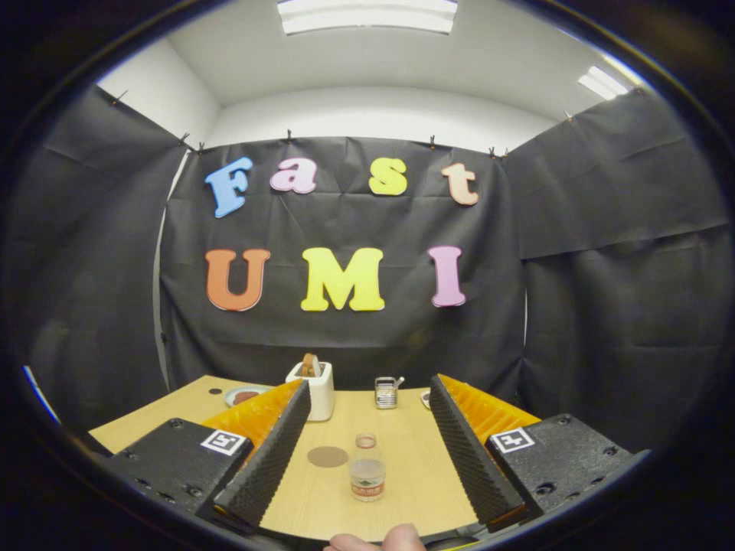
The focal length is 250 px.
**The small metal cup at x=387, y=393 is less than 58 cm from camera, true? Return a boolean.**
false

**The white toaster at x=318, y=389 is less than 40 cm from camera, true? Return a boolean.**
false

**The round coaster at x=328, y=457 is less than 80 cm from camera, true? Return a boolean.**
true

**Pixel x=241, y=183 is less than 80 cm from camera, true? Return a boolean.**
false

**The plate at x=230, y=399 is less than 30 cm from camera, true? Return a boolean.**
false

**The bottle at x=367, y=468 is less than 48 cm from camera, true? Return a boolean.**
true

